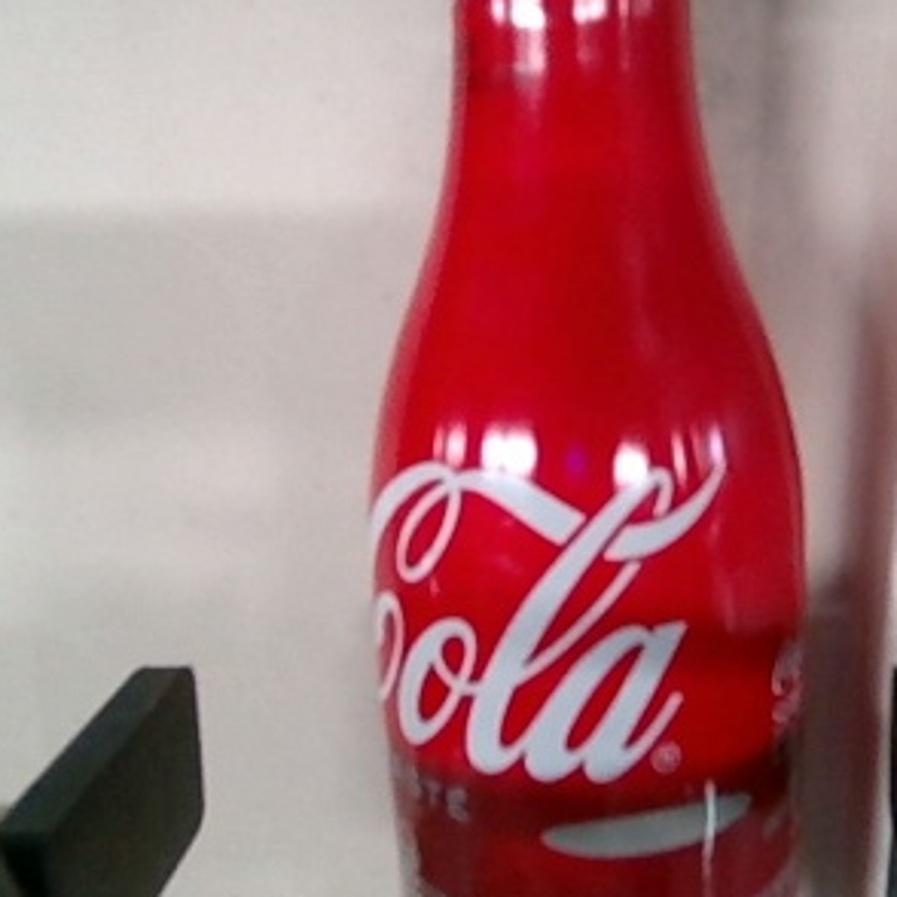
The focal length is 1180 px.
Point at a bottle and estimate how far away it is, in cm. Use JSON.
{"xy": [578, 471], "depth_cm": 12.6}
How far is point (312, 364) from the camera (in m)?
0.176
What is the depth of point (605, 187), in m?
0.130
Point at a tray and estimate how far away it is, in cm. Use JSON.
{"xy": [77, 10], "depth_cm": 17.5}
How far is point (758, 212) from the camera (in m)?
0.165
